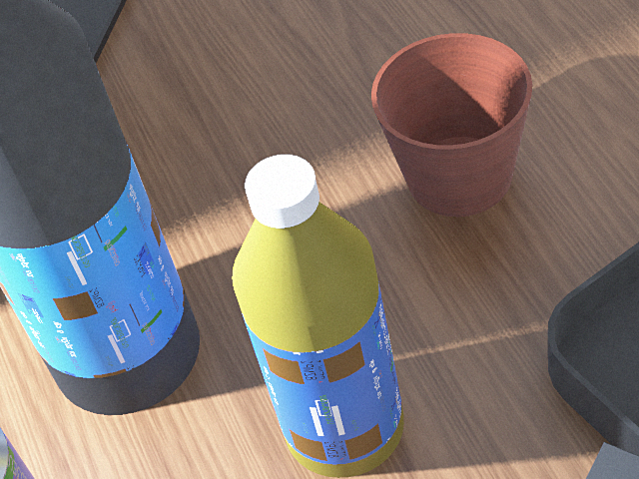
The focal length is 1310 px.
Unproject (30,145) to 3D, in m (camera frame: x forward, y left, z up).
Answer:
(0.568, 0.125, 0.041)

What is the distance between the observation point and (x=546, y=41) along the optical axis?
0.870 m

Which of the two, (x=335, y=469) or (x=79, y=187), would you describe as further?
(x=335, y=469)

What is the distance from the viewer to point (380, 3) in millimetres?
916

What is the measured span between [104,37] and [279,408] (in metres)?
0.374

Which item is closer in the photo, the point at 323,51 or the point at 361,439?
the point at 361,439

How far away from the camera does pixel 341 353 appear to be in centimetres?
60.5

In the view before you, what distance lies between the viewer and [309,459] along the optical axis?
0.687m

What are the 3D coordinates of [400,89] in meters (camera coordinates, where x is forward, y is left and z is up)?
(0.784, -0.049, 0.090)

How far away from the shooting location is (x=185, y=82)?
89.7 cm

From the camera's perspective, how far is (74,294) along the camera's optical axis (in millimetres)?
648

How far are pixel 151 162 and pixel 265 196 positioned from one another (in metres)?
0.318

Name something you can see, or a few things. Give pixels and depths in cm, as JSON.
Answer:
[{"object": "bottle", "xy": [318, 323], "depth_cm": 58.2}]

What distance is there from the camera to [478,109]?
2.641 ft

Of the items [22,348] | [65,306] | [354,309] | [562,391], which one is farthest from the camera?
[22,348]

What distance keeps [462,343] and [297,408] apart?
0.131m

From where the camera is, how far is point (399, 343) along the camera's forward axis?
74.0 centimetres

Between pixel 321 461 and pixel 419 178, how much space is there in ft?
0.592
